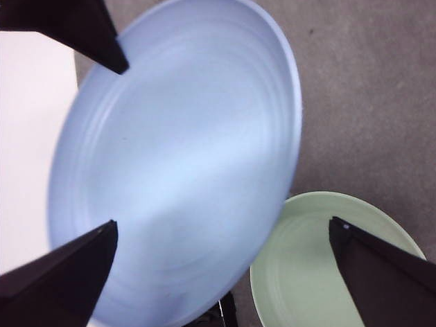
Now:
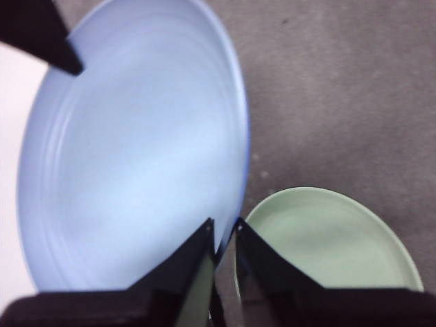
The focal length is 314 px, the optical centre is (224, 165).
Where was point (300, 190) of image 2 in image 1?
[320, 195]
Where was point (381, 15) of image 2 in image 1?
[408, 28]
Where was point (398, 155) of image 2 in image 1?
[420, 164]
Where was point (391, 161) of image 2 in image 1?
[413, 170]
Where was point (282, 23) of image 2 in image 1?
[309, 33]
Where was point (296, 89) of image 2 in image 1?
[320, 96]
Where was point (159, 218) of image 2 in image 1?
[193, 210]
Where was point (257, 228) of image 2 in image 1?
[275, 231]
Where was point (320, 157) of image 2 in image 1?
[341, 164]
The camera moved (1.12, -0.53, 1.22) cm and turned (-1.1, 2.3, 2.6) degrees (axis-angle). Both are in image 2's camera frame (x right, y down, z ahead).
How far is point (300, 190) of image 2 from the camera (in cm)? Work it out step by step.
In image 1: (320, 195)
Lens distortion: small
Corrected for the turn = (320, 195) rotated by (1.1, -2.3, -2.6) degrees = (307, 185)
Disparity in x = 307 - 300 = 7 px, too small to triangulate
Depth: about 32.0 cm
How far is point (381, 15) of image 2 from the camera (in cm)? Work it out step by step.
In image 1: (408, 28)
Lens distortion: small
Corrected for the turn = (408, 28) rotated by (1.1, -2.3, -2.6) degrees = (387, 16)
Disparity in x = 387 - 381 = 6 px, too small to triangulate
Depth: about 29.0 cm
